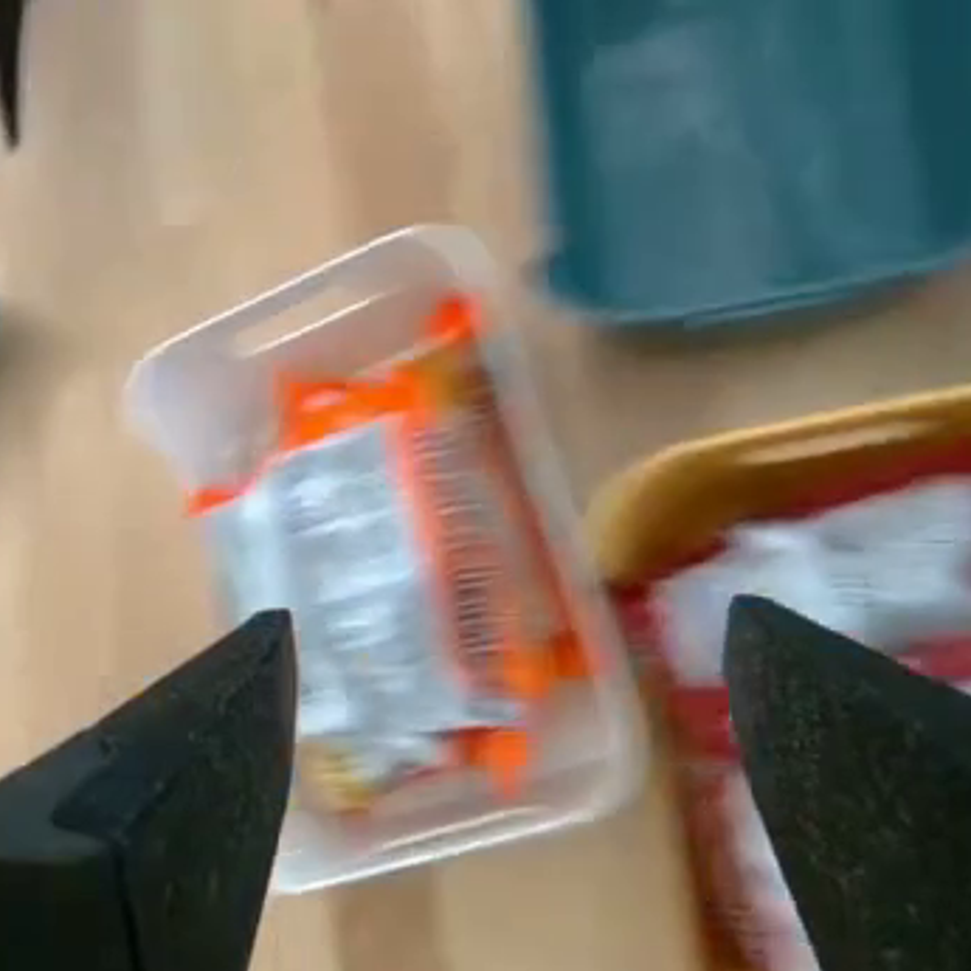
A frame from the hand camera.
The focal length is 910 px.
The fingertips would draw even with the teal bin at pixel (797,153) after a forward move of twenty-nine centimetres.
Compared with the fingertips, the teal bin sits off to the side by fourteen centimetres to the right.
